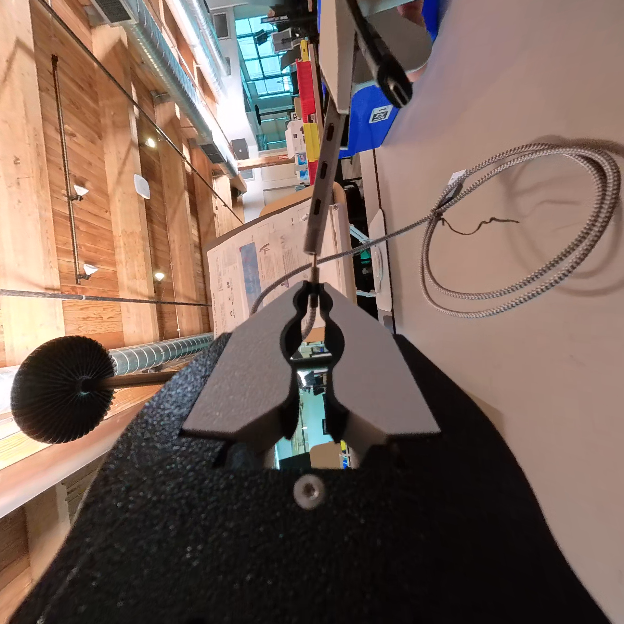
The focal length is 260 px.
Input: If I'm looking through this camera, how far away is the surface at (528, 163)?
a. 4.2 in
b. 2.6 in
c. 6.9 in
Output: c
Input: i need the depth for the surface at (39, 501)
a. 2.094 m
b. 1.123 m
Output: a
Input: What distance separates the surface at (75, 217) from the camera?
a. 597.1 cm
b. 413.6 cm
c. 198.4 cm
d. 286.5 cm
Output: d
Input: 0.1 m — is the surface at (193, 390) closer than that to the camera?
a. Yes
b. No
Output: a
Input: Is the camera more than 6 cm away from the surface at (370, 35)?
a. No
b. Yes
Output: b
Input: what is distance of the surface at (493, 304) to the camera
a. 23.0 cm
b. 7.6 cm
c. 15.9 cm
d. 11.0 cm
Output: a
